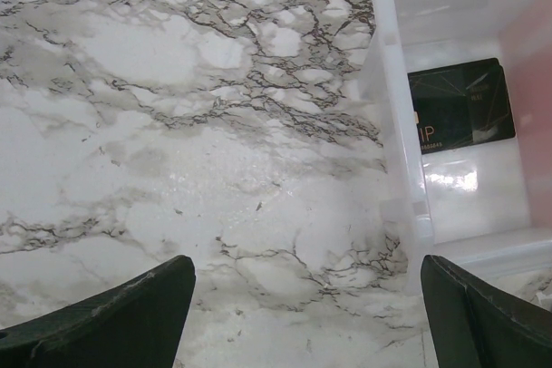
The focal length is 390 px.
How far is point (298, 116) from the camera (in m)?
0.277
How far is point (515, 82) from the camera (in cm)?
27.8
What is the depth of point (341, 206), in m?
0.279
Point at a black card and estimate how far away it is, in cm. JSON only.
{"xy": [461, 106], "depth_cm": 28.1}
